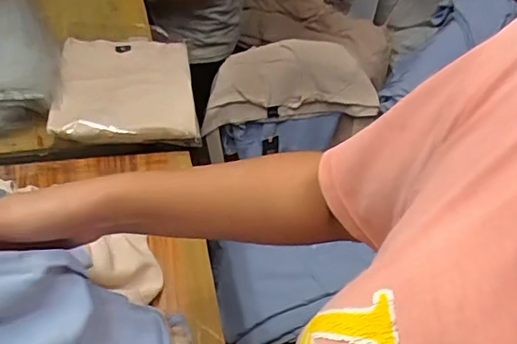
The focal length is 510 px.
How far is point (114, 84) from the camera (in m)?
0.771
